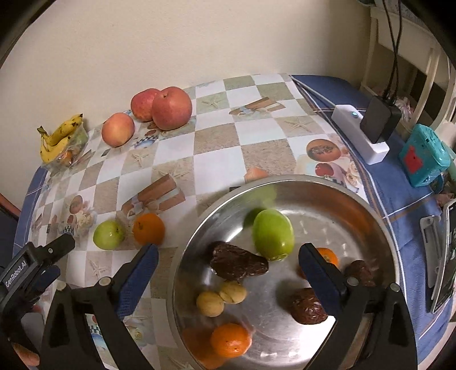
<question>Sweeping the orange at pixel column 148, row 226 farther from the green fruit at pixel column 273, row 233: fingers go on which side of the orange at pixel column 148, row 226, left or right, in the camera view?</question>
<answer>right</answer>
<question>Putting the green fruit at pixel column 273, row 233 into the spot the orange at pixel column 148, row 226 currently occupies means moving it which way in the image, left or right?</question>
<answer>left</answer>
